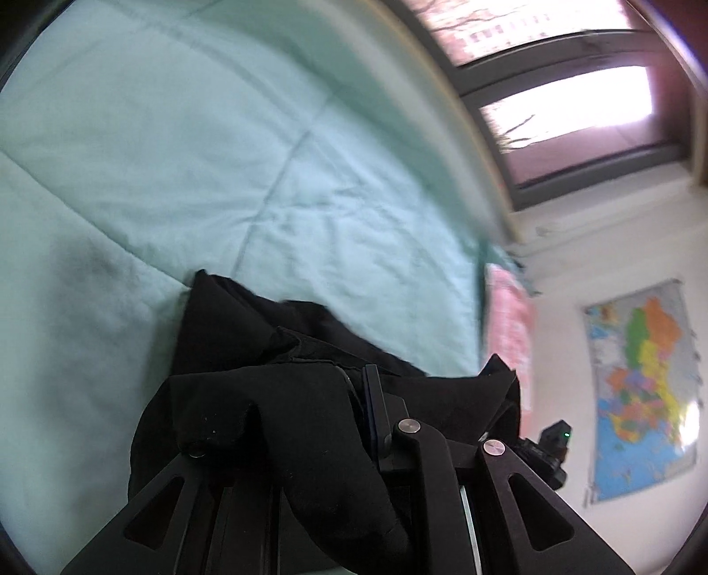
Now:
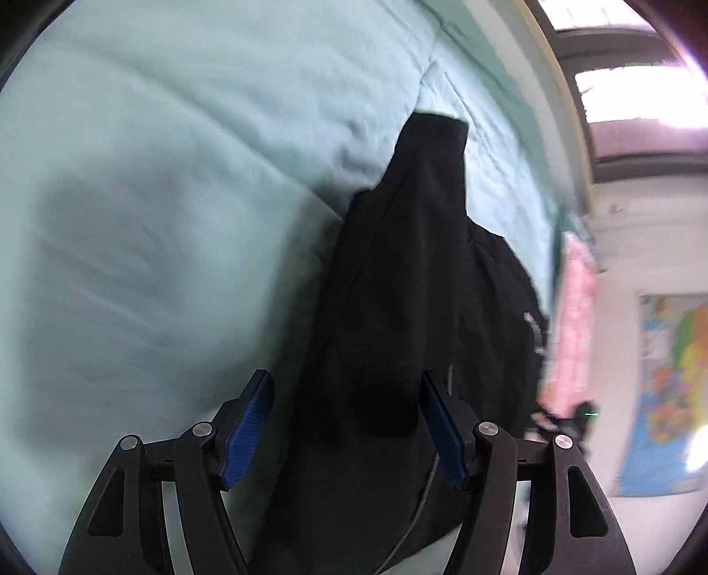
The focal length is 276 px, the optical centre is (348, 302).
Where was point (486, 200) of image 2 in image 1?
[364, 250]
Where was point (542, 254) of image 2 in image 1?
[459, 290]
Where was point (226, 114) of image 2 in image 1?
[113, 228]
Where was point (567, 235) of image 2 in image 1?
[490, 266]
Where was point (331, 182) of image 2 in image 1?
[180, 267]
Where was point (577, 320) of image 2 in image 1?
[510, 346]
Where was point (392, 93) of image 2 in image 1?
[249, 178]
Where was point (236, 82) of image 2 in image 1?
[120, 202]
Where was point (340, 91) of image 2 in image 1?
[195, 191]
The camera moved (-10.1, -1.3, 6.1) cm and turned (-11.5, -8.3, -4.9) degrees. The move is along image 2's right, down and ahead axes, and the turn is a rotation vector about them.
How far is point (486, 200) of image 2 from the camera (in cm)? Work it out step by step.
In image 1: (364, 250)
Lens distortion: too large to triangulate
Depth ≈ 33.4 cm
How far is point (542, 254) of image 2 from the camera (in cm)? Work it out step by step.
In image 1: (459, 290)
Lens distortion: too large to triangulate
Depth ≈ 59.7 cm
